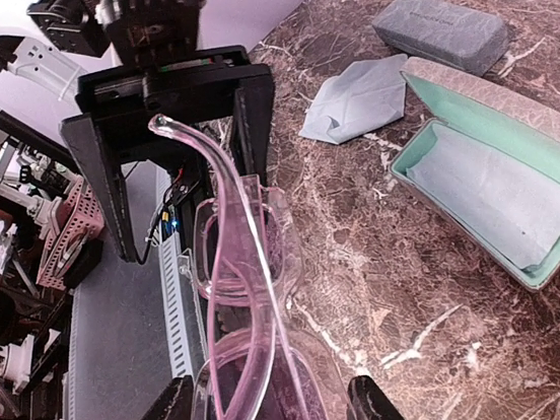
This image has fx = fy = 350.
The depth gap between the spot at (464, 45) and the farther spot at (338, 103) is 4.9 inches.
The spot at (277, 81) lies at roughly 20.2 inches from the camera.
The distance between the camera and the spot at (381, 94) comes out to 13.8 inches.
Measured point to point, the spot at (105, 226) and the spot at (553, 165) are 32.4 inches apart.
